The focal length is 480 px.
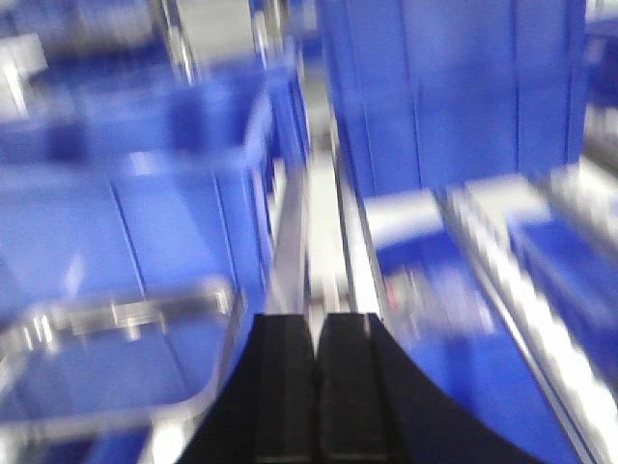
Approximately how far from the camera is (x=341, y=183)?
774mm

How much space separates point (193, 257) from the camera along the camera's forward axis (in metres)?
0.522

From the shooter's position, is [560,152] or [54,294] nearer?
[54,294]

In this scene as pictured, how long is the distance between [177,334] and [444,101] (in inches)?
17.74

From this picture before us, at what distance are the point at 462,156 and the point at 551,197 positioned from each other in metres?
0.153

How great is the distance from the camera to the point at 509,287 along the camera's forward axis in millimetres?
556

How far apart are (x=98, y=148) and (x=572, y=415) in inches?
28.55

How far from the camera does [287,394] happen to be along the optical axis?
8.5cm

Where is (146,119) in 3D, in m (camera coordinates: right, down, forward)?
(-0.258, -0.154, 0.760)

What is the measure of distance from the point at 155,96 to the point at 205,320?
0.412m

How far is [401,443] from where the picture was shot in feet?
0.230

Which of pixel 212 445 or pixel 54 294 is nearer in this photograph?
pixel 212 445

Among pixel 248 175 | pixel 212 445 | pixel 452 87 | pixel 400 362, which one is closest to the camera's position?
pixel 212 445

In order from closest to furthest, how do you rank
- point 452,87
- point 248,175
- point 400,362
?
point 400,362 < point 248,175 < point 452,87

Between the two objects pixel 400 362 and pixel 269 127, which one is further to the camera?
pixel 269 127

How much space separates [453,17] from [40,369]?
621 mm

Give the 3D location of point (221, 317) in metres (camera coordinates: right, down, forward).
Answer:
(-0.094, 0.109, 0.511)

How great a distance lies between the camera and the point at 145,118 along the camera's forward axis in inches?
29.88

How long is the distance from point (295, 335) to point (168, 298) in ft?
1.491

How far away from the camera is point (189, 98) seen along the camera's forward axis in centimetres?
76.3

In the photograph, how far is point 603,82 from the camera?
839 millimetres

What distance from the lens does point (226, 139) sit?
31.68 inches

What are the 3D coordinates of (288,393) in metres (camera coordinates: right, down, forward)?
(-0.004, 0.032, 0.086)
